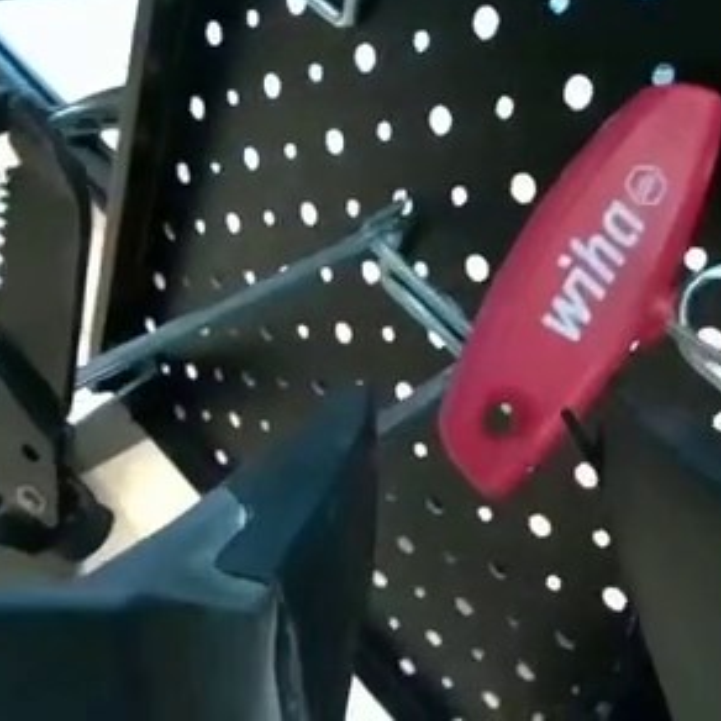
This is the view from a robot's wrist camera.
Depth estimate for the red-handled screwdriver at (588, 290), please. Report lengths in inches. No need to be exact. 5 in.
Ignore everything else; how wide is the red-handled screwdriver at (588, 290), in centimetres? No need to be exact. 3 cm.
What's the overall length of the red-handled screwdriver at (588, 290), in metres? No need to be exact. 0.08 m.
